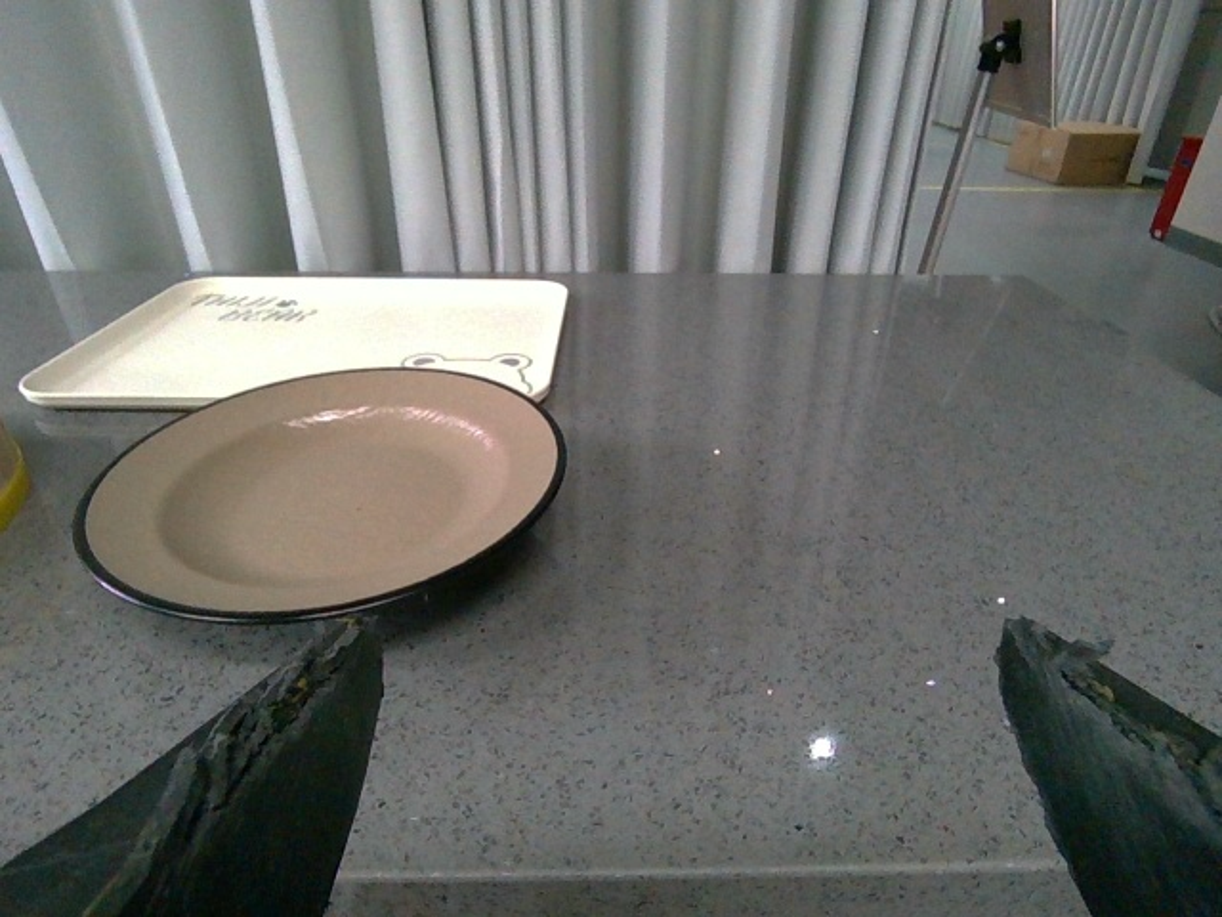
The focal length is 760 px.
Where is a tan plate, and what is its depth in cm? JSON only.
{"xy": [316, 495], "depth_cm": 39.8}
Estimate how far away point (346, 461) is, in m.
0.426
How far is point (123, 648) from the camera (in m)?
0.326
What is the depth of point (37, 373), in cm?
54.3
